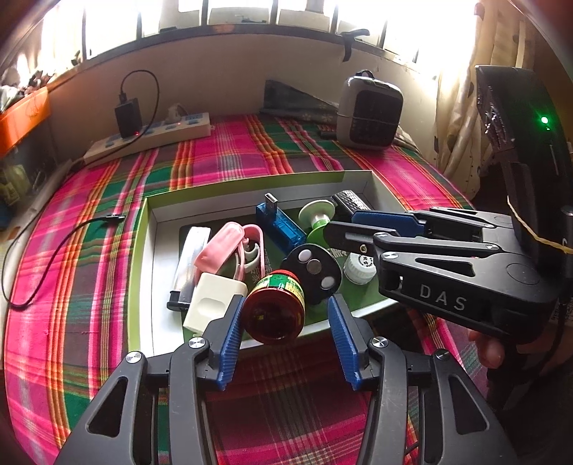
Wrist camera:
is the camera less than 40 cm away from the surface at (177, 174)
yep
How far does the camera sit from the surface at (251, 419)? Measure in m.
0.105 m
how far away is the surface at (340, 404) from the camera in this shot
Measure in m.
0.116 m
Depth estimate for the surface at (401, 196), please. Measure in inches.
10.7 in
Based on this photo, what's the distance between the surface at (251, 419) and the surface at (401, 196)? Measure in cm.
30.3 cm
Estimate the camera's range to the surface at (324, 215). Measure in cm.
18.8 cm
